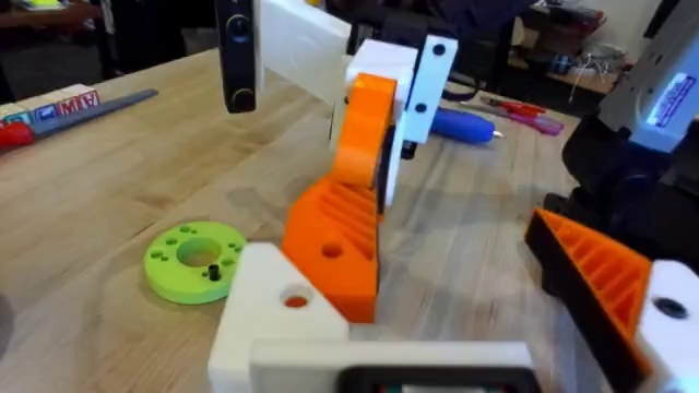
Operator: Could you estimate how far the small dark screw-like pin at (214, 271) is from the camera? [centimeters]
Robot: Around 32.9 centimeters.
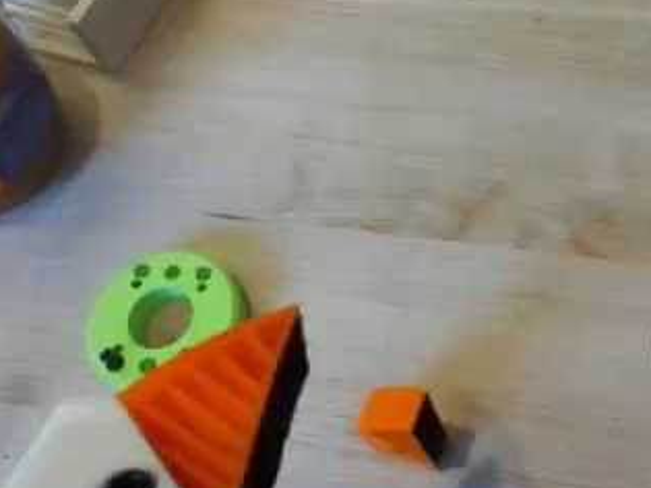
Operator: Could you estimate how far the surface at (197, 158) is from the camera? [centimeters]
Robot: Around 52.9 centimeters.
